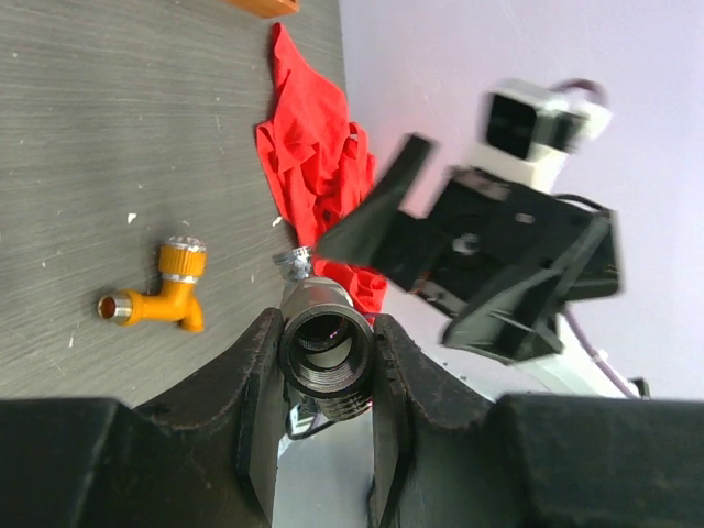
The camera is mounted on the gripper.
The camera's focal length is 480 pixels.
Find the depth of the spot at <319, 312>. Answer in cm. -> The camera is 12.5 cm from the spot at <319, 312>.
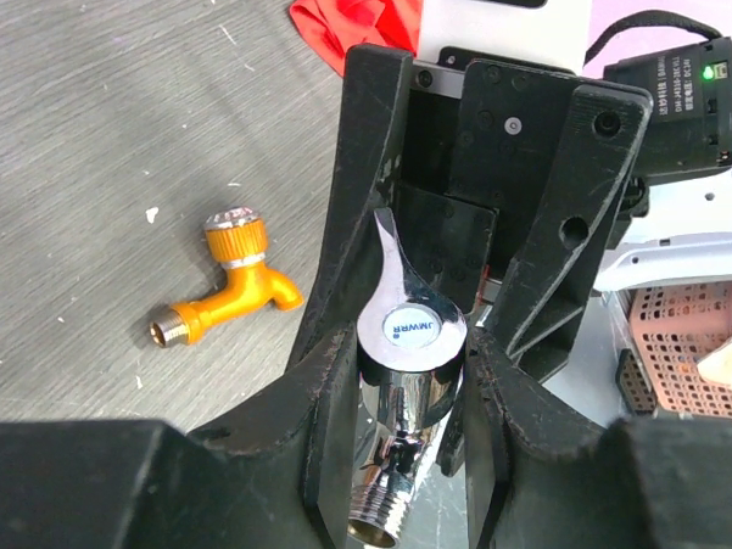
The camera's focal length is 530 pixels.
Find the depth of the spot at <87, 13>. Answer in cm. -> The camera is 33.6 cm from the spot at <87, 13>.
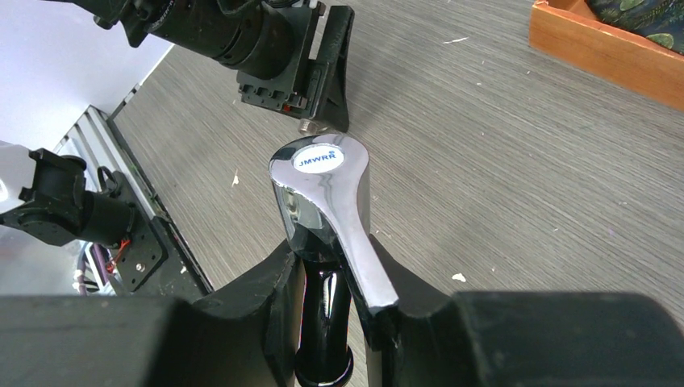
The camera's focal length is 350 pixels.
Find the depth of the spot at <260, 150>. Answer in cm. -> The camera is 42.7 cm from the spot at <260, 150>.
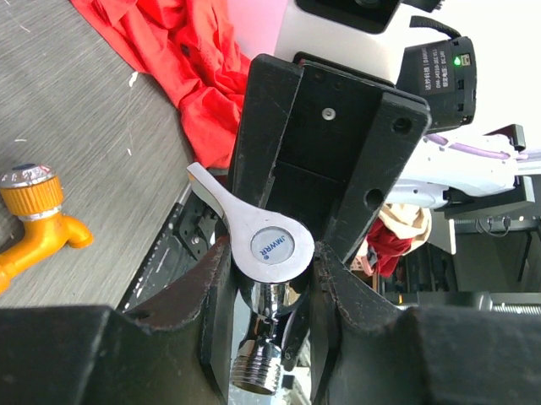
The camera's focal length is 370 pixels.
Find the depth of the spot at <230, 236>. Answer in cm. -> The camera is 13.0 cm from the spot at <230, 236>.
